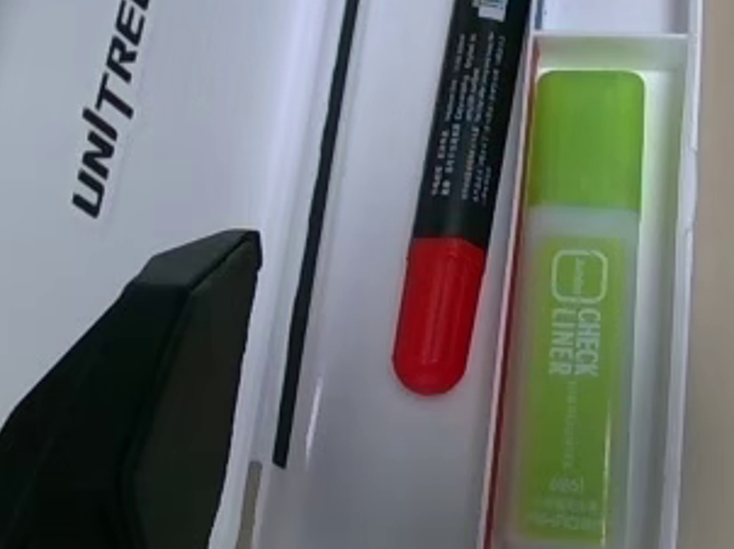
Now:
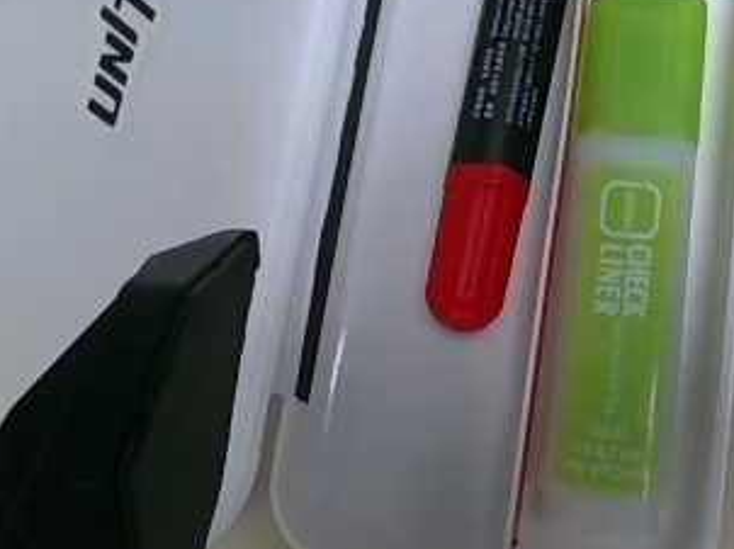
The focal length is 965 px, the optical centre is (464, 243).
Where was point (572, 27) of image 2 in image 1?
[521, 108]
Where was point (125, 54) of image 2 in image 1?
[106, 151]
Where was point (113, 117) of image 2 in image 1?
[95, 209]
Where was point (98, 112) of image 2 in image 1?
[82, 206]
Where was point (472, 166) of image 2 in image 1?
[432, 240]
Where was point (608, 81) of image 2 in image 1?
[555, 157]
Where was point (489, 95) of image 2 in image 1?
[446, 174]
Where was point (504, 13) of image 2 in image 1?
[457, 97]
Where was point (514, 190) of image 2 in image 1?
[471, 262]
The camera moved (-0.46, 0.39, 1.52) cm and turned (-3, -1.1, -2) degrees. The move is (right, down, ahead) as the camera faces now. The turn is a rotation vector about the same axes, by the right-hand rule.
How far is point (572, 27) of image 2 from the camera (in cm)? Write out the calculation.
Match in image 1: (521, 108)
Lens distortion: small
Corrected for the turn = (521, 108) rotated by (3, 1.1, 2) degrees = (546, 58)
Parallax in y = 58 − 27 = 31 px
Pixels from centre = 58 − 243 = -185 px
Depth = (focal length × move down − pixels from centre × move ahead) / parallax = (965 × 0.39 − (-185) × 1.52) / 31 = (376.35 − (-281.2)) / 31 = 657.55 / 31 = 21.2 cm
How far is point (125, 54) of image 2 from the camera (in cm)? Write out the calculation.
Match in image 1: (106, 151)
Lens distortion: small
Corrected for the turn = (106, 151) rotated by (3, 1.1, 2) degrees = (129, 88)
Parallax in y = 88 − 54 = 34 px
Pixels from centre = 88 − 243 = -155 px
Depth = (focal length × move down − pixels from centre × move ahead) / parallax = (965 × 0.39 − (-155) × 1.52) / 34 = (376.35 − (-235.6)) / 34 = 611.95 / 34 = 18.0 cm
